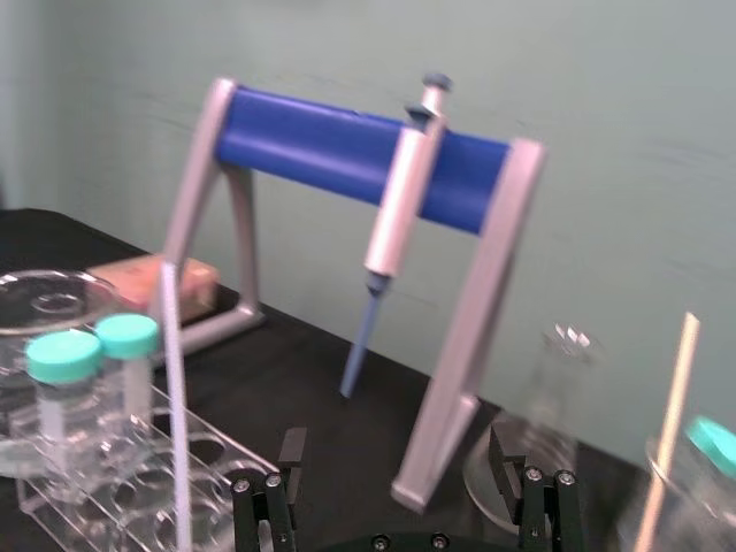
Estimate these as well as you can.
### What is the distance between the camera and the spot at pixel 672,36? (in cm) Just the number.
53.9

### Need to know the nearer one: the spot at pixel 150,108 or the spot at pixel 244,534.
spot at pixel 244,534

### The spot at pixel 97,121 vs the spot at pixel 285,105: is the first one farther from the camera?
yes

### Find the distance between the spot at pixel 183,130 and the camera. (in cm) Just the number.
98.4

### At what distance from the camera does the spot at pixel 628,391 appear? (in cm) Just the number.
65.8

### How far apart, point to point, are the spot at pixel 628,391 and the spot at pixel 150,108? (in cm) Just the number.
110.2

